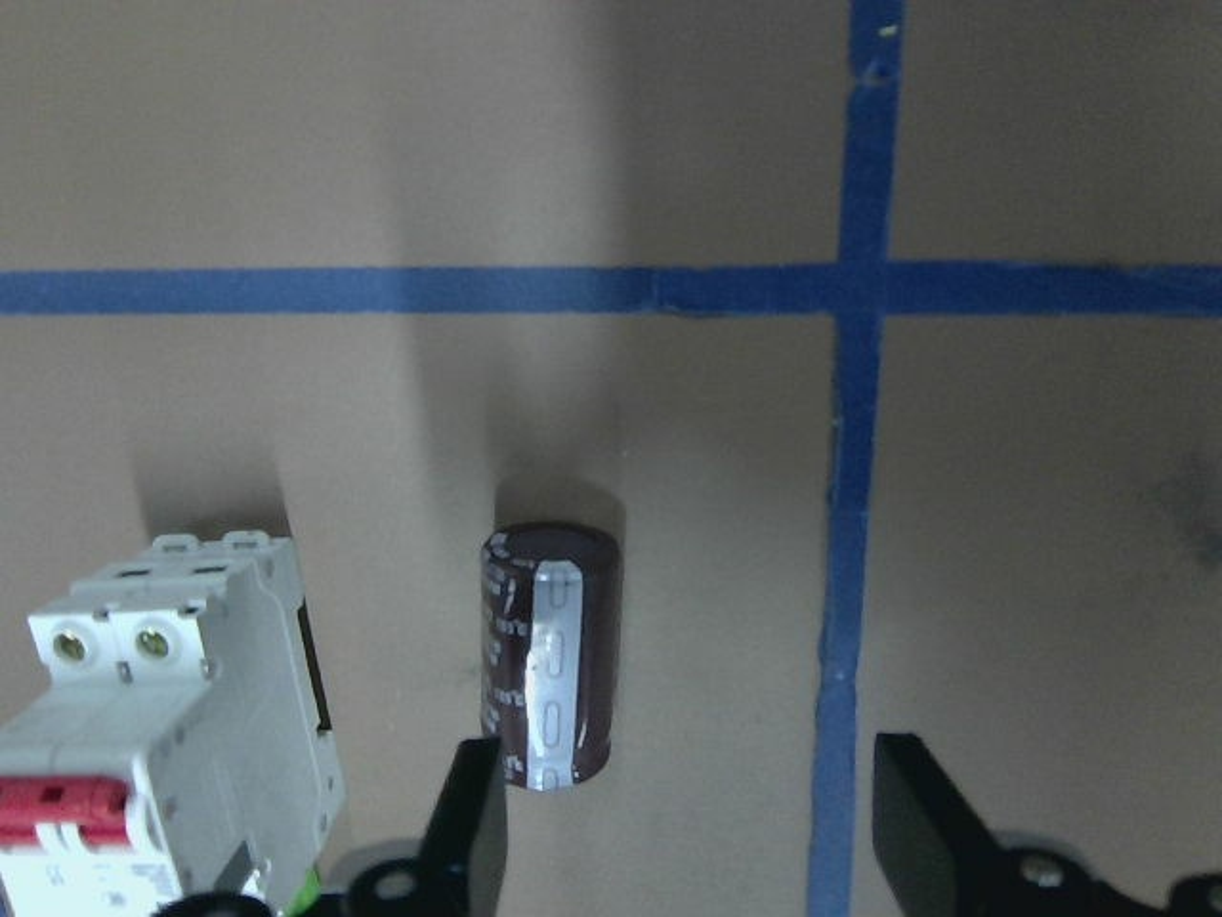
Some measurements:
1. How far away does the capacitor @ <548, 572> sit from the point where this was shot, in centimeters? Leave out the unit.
17.6
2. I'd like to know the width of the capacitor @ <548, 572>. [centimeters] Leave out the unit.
2.8
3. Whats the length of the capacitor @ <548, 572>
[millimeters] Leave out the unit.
57
